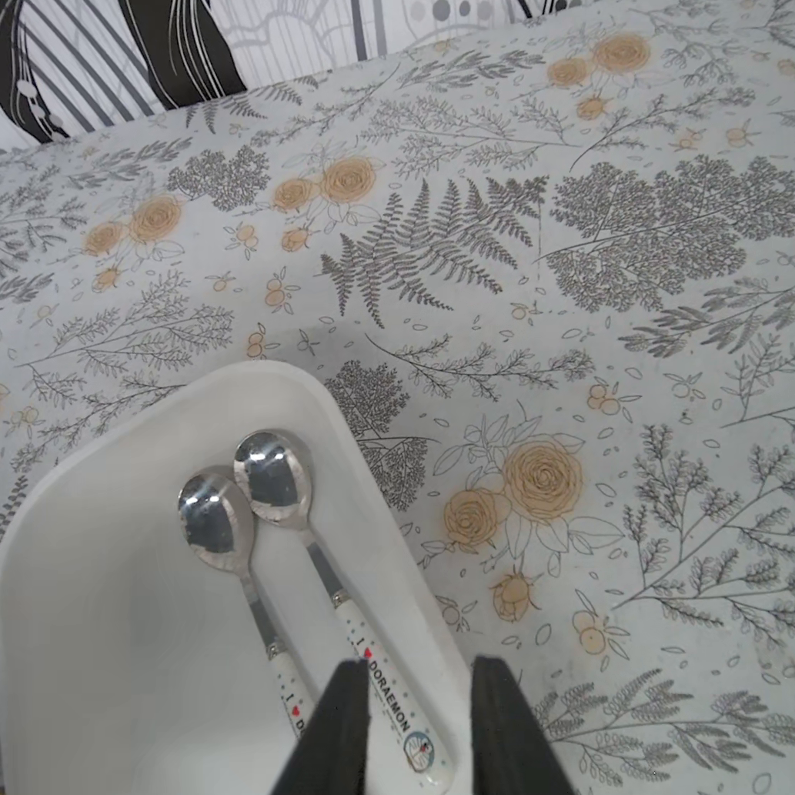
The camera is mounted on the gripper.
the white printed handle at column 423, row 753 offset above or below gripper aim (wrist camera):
Down: 13.3 centimetres.
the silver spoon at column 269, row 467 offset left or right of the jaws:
Left: 7.9 centimetres.
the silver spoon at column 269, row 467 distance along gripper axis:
15.8 centimetres.
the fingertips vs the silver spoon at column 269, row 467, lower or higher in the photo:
Lower.
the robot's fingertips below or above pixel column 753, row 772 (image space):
Above.
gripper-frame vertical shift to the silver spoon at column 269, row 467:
Down: 6.3 centimetres.
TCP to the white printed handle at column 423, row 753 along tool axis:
6.7 centimetres.
